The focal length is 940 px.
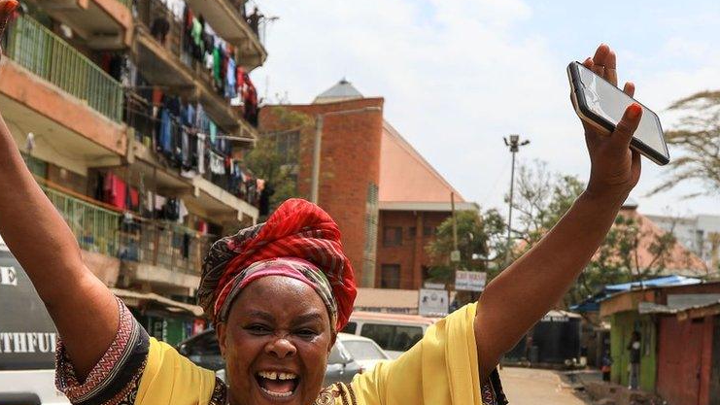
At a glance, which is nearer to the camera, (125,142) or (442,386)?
(442,386)

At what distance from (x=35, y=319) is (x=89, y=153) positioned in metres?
16.2

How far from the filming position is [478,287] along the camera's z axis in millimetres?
31961

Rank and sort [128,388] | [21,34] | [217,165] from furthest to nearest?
1. [217,165]
2. [21,34]
3. [128,388]

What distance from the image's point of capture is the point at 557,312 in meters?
44.3

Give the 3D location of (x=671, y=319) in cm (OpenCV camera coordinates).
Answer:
(701, 263, 2145)

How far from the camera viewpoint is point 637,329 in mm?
25410

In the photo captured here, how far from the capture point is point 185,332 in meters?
24.1

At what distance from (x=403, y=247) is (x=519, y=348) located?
1358 cm

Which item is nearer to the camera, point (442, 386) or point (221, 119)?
point (442, 386)

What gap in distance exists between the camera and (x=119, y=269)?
1994 cm

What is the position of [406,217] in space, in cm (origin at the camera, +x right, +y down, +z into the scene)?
(277, 87, 5630)

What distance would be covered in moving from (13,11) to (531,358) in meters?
42.8

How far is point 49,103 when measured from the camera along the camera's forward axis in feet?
53.1

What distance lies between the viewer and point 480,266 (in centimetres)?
5082

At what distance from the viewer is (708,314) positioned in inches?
623

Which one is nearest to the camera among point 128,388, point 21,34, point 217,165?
point 128,388

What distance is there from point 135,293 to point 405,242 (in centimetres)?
4016

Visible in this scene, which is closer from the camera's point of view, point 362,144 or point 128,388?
point 128,388

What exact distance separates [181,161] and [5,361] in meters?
20.1

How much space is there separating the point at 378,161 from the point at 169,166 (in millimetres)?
29153

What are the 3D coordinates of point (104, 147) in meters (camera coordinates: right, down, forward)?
(-5.24, -1.14, 19.14)

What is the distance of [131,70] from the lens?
21552 millimetres
